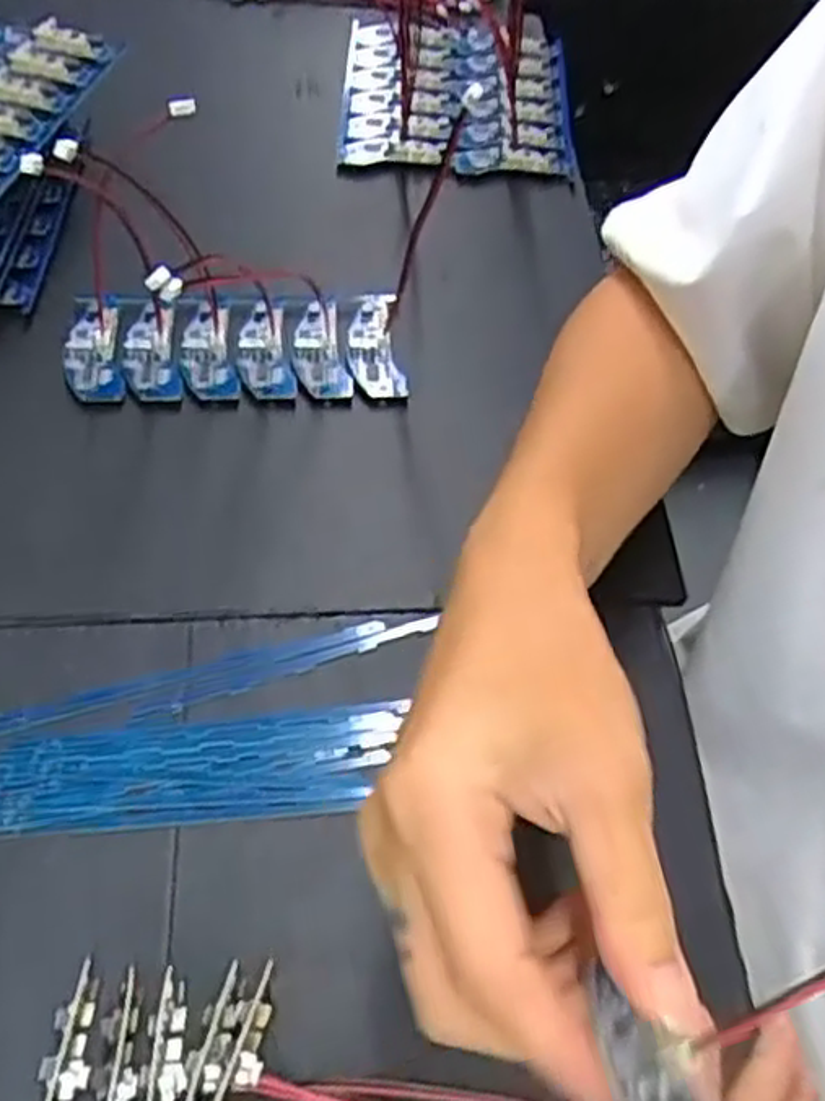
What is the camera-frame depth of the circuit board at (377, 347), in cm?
49.5
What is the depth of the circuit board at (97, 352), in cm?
47.6
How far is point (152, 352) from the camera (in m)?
0.475
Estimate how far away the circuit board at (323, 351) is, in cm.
49.2
